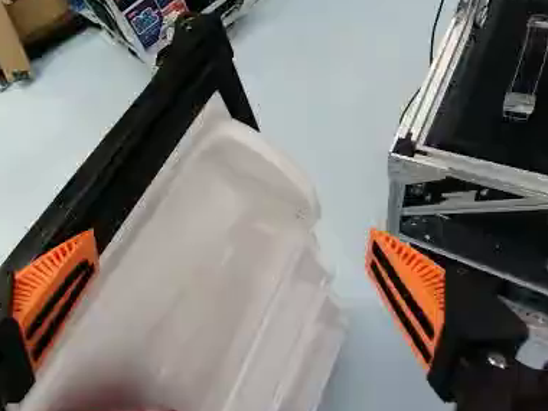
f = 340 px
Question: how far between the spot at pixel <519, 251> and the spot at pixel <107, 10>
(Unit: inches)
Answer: around 54.4 inches

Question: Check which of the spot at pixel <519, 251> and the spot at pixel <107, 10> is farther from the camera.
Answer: the spot at pixel <107, 10>

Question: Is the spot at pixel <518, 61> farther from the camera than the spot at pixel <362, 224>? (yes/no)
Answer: no

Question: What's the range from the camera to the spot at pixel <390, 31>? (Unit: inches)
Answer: around 50.9 inches

